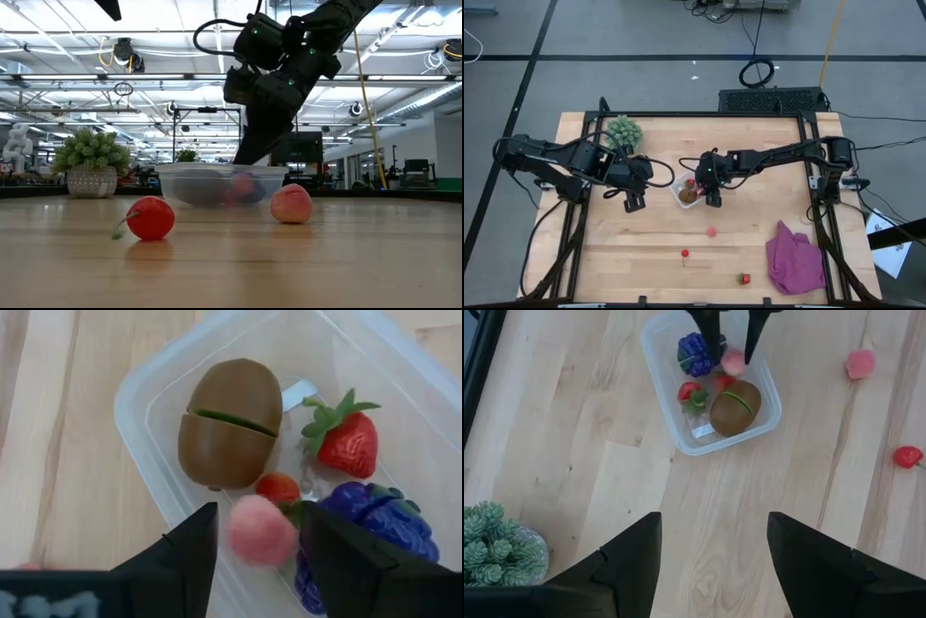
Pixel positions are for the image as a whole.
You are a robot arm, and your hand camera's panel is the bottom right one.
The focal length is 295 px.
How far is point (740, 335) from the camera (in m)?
0.376
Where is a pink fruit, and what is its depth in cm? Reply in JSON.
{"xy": [733, 362], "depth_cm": 34.2}
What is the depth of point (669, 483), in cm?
37.2
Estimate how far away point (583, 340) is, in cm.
40.8
